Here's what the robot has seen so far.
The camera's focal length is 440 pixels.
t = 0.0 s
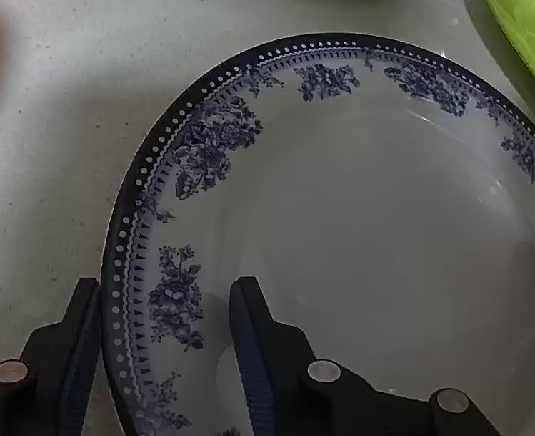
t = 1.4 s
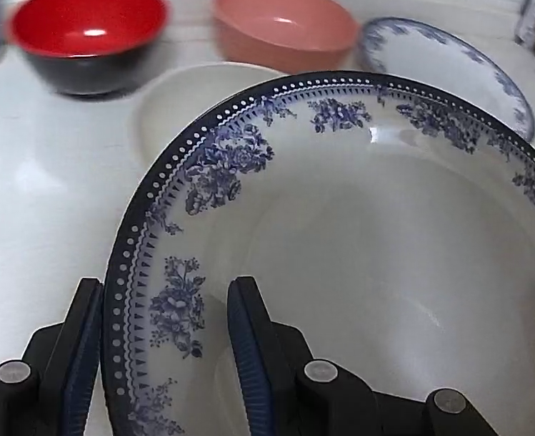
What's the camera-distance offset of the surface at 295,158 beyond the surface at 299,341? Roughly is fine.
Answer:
The surface at 295,158 sits 0.06 m further back.
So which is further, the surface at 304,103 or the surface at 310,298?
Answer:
I think the surface at 304,103.
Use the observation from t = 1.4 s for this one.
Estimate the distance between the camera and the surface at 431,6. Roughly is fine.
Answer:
About 0.48 m.
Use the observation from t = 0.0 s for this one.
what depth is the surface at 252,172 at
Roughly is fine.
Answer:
The camera is 0.15 m from the surface at 252,172.
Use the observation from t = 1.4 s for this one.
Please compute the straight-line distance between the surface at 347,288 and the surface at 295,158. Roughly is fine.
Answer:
Roughly 0.05 m.
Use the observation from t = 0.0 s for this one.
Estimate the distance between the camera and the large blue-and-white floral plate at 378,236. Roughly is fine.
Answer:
It's roughly 0.15 m from the lens.
